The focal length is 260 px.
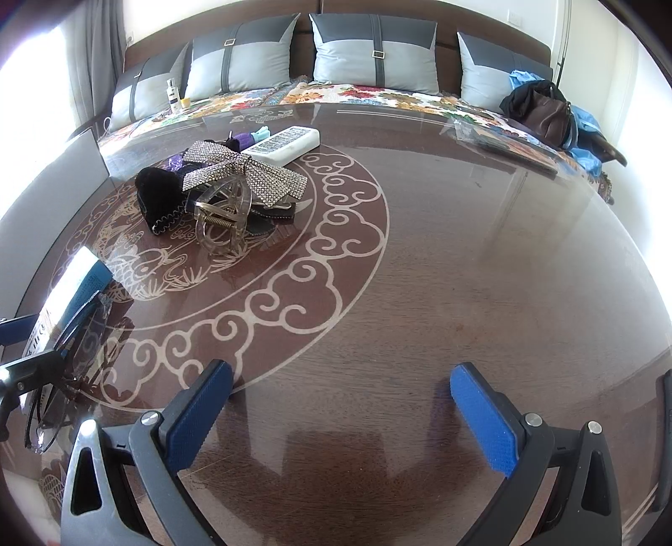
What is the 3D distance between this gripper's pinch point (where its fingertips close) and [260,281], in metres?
0.065

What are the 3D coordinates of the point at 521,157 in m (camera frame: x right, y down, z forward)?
(0.284, -0.204, 0.292)

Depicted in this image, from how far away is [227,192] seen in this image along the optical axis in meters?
0.145

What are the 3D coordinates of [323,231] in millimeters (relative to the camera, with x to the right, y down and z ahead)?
(-11, -38, 171)

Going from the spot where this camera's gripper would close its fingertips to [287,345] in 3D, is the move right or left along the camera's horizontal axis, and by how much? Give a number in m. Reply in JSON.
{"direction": "left", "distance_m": 0.027}

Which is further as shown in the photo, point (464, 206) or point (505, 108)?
point (505, 108)

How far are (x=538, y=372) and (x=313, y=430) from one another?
127mm

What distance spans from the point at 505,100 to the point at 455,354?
4.005 feet

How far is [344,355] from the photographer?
12.0 cm

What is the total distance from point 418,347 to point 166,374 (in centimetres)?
13.2

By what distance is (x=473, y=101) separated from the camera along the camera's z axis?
83.2 centimetres

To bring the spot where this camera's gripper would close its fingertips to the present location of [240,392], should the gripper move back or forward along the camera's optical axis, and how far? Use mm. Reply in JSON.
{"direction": "back", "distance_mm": 22}

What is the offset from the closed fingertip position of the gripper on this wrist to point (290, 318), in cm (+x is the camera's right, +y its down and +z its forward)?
(-2.7, -2.1, 0.2)

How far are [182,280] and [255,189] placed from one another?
0.075 meters

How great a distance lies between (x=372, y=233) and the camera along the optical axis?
0.560ft

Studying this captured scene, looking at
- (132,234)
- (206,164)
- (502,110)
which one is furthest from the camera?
(502,110)

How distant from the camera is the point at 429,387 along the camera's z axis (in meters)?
0.111

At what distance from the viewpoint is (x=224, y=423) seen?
0.319 ft

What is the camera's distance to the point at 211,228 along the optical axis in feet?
0.569

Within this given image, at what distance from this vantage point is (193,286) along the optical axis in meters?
0.142

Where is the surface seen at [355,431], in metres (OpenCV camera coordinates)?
(0.006, 0.062, 0.099)

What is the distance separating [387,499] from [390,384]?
0.054m

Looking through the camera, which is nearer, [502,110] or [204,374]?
[204,374]

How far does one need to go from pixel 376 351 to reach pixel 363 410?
30 millimetres

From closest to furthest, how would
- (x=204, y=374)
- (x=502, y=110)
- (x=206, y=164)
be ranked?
(x=204, y=374) < (x=206, y=164) < (x=502, y=110)

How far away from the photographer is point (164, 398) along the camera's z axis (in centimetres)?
10.0

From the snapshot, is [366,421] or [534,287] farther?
[534,287]
